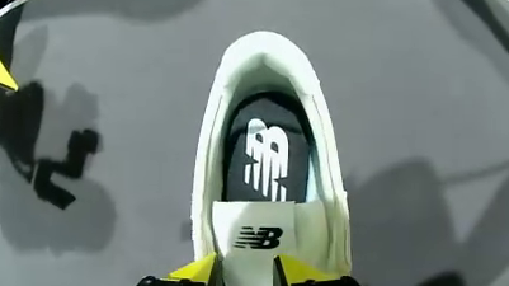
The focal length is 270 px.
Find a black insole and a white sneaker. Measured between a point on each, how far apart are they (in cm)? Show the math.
Black insole: pixel (267, 143), depth: about 18.4 cm
White sneaker: pixel (267, 178), depth: about 18.2 cm
Gap across the image: about 2.4 cm
Depth gap = 18.4 - 18.2 = 0.2 cm
Total distance = sqrt(gap across the image^2 + depth gap^2) = sqrt(2.4^2 + 0.2^2) = 2.4 cm
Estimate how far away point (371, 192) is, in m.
0.220
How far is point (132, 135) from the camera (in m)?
0.240
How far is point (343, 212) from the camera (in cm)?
12.1
